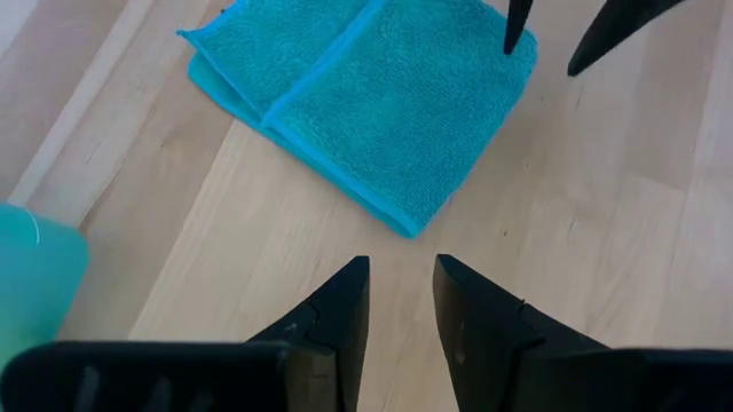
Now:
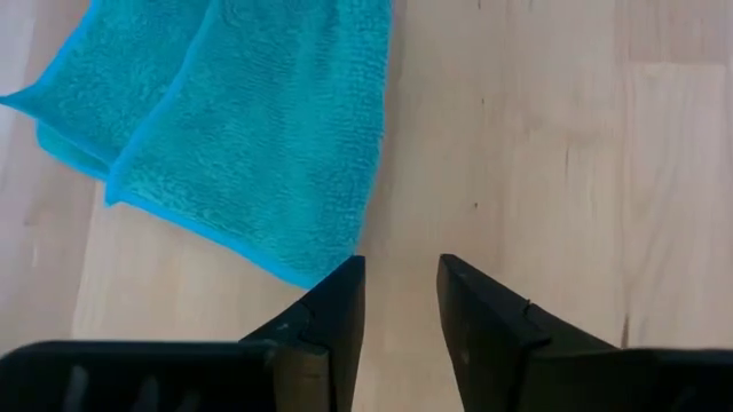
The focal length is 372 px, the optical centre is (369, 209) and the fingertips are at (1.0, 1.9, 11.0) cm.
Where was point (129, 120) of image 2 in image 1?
[267, 75]
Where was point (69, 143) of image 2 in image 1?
[221, 78]
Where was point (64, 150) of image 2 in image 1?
[211, 83]
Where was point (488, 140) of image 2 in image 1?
[524, 192]
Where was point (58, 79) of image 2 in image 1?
[221, 30]
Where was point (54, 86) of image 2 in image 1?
[217, 34]
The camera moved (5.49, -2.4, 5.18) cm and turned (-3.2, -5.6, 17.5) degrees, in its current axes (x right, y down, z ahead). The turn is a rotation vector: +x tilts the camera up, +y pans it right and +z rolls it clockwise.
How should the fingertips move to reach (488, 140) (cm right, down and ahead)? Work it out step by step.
Match in image 1: (524, 192)
Lens distortion: small
Without the rotation = (524, 192) rotated by (3.2, 5.6, -17.5) degrees = (553, 116)
Disparity in x = 553 − 488 = 65 px
Pixels from centre = 553 − 369 = 184 px
Depth = (focal length × move right − pixels from centre × move ahead) ÷ disparity = (372 × 5.49 − 184 × 5.18) ÷ 65 = (2042.28 − 953.12) ÷ 65 = 1089.16 ÷ 65 = 16.8 cm
Right of the camera = (x − centre x) × depth ÷ focal length = (488 − 369) × 16.8 ÷ 372 = 5.4 cm
Down from the camera = (y − centre y) × depth ÷ focal length = (140 − 209) × 16.8 ÷ 372 = -3.1 cm
Offset = (right, down, depth) − fingertips = (5.4, -3.1, 16.8) − (1.0, 1.9, 11.0) = (4.4, -5.0, 5.8) cm
Between the fingers? no
